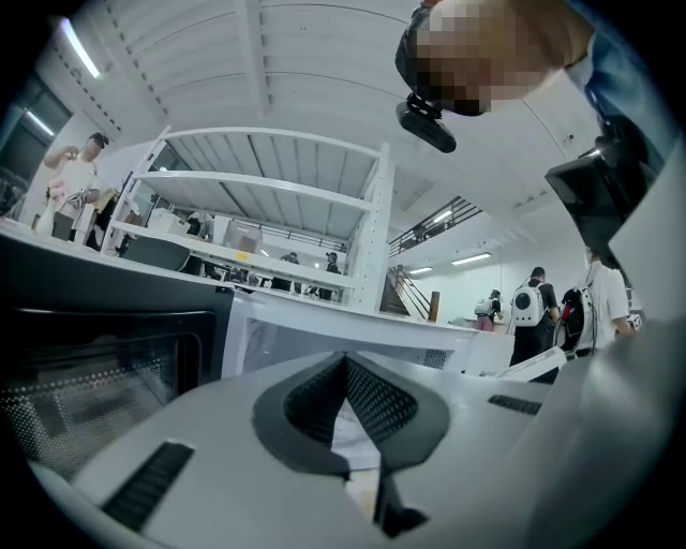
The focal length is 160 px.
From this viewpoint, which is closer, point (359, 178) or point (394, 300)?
point (359, 178)

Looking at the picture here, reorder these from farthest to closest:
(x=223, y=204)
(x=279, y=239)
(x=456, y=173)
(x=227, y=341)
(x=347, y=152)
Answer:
(x=279, y=239) → (x=456, y=173) → (x=223, y=204) → (x=347, y=152) → (x=227, y=341)

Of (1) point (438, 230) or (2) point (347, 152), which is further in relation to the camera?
(1) point (438, 230)

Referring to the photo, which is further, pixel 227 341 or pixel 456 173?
pixel 456 173

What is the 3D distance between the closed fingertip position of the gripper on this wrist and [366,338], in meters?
0.068

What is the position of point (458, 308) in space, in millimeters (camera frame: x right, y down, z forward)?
(3163, 946, 3869)

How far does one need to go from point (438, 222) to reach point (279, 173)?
178.22 inches

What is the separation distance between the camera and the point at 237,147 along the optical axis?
0.916 meters

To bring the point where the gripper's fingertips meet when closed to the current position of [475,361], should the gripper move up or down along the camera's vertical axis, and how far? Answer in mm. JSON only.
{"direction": "down", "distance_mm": 85}

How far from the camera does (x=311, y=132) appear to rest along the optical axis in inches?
57.72

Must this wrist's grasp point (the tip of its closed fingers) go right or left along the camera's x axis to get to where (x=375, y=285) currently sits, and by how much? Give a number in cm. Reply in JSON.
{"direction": "right", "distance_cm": 24.0}

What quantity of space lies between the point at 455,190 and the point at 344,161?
162.1 centimetres

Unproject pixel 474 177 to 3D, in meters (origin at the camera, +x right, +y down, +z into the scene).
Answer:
(1.796, -1.325, 1.666)

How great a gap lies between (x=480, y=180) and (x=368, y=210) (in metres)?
2.202

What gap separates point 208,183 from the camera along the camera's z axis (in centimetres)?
76.6

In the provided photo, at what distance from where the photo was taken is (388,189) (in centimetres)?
135.5

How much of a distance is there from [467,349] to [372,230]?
67.8cm

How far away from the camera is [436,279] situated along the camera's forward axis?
488.6 centimetres

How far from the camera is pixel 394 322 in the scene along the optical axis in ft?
0.582

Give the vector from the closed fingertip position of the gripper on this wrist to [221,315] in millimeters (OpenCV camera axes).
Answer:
(-114, -17, 9)

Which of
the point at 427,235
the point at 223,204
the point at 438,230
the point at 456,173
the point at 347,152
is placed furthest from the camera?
the point at 427,235

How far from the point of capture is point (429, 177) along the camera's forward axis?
5.405 feet

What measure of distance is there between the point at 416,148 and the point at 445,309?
4310 millimetres

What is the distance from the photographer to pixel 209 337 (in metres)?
0.107

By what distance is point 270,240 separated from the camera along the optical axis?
19.016ft

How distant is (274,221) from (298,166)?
482mm

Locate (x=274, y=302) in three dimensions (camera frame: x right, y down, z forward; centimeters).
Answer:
(-6.9, 2.9, 15.6)
